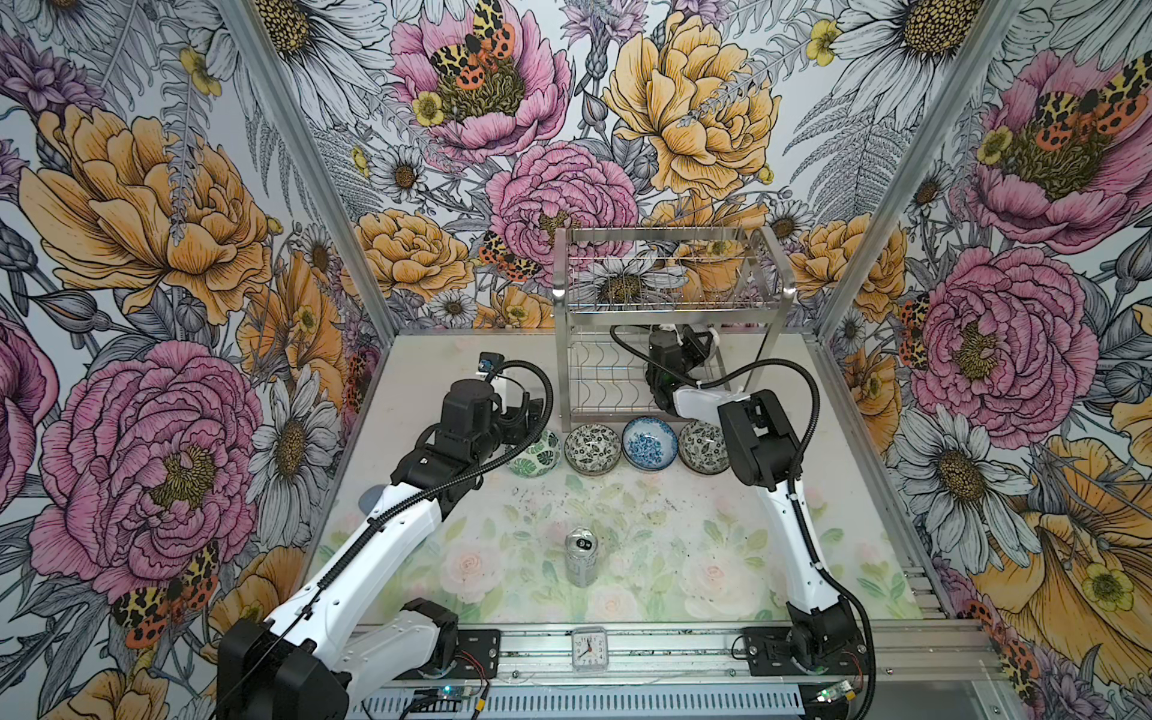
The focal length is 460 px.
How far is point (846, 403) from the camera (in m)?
1.146
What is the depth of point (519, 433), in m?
0.707
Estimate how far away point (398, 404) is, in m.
1.068
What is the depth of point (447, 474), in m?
0.545
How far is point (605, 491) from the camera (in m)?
0.943
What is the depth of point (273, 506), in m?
0.808
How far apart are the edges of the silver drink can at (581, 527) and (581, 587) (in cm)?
12.7
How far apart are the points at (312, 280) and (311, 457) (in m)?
0.357
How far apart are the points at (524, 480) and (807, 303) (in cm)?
87.2
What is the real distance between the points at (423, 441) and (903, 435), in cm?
97.5
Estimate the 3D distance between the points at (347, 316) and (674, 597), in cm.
92.2
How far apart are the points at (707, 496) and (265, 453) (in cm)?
82.6
